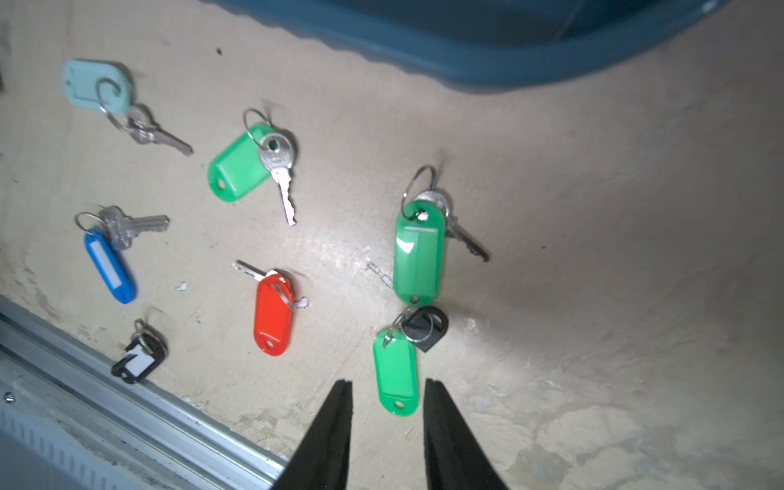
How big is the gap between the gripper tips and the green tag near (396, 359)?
That's about 4.9 centimetres.

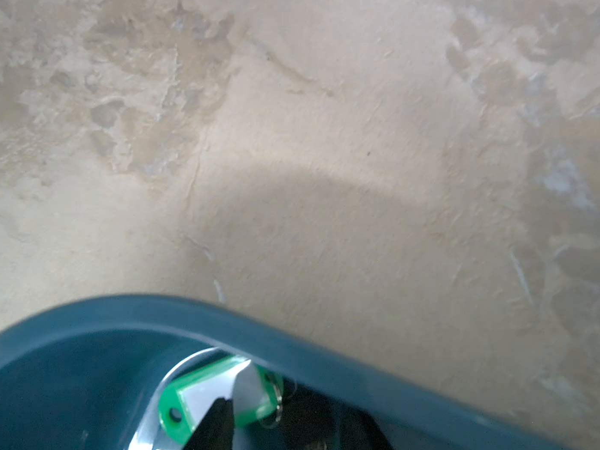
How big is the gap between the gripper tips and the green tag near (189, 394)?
That's about 3.6 centimetres.

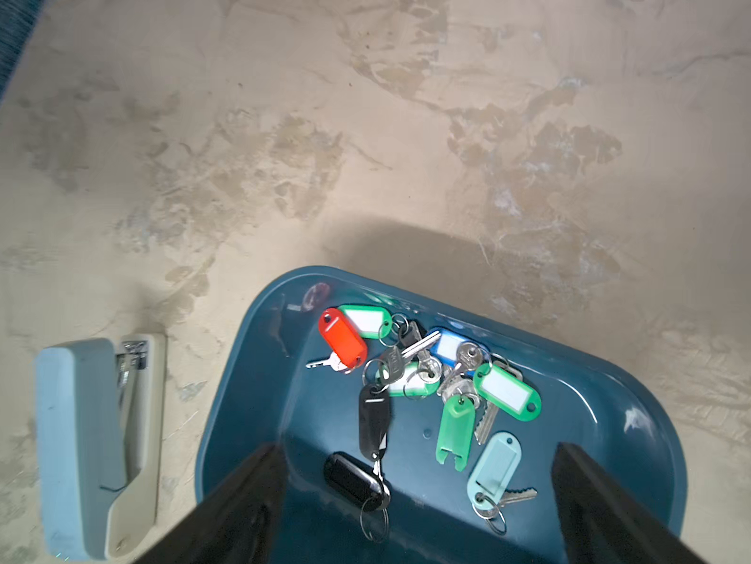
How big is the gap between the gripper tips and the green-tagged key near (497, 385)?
That's about 13.7 centimetres.

